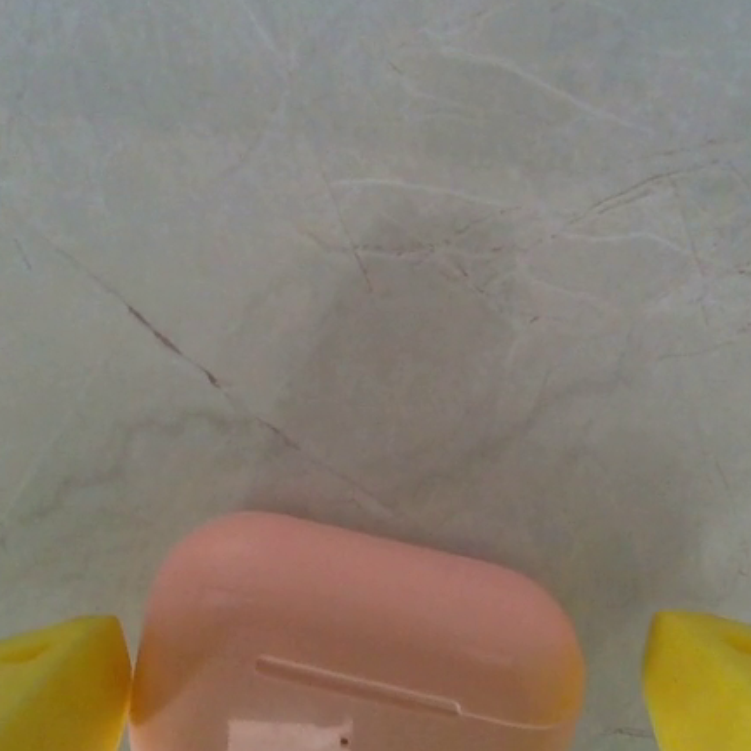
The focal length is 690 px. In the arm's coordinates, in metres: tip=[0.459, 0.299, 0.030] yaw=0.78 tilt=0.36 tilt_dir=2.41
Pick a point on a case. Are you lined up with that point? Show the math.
Case: at (324, 666)
Going straight down, the gripper lands at: (383, 649)
Offset right in the picture ≈ -0.007 m
Offset up in the picture ≈ 0.001 m
Picture right, in the arm's axes = (cos(yaw), sin(yaw)) = (cos(0.78), sin(0.78)) = (0.711, 0.703)
Picture up, in the arm's axes = (-sin(yaw), cos(yaw)) = (-0.703, 0.711)
Move = offset right * picture right + offset up * picture up = -0.007 * (0.711, 0.703) + 0.001 * (-0.703, 0.711) = (-0.006, -0.004) m
New position = tip + move = (0.459, 0.299) + (-0.006, -0.004) = (0.453, 0.295) m
Length of the move = sqrt((-0.006)^2 + (-0.004)^2) = 0.007 m
Lined up (within 0.02 m)? 0.007 < 0.02, so yes
